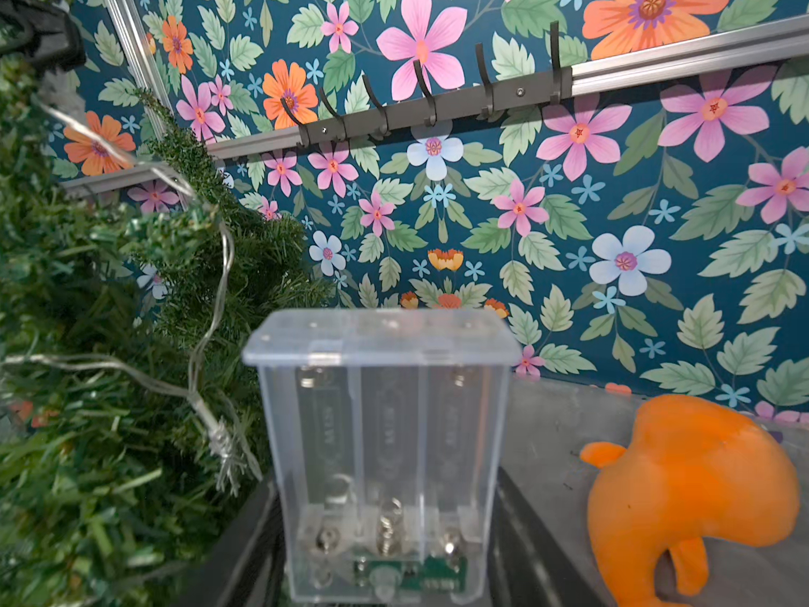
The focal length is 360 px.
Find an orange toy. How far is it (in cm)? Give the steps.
Location: (700, 478)
Edges: (596, 560), (769, 434)
Apparent size = √((769 - 596)² + (560 - 434)²) = 214 px
True size ≈ 18.0 cm
Depth = focal length × true size / apparent size = 360 × 18.0 / 214 = 30.3 cm
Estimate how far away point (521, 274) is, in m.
0.54
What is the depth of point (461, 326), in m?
0.08
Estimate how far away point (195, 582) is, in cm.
6.6
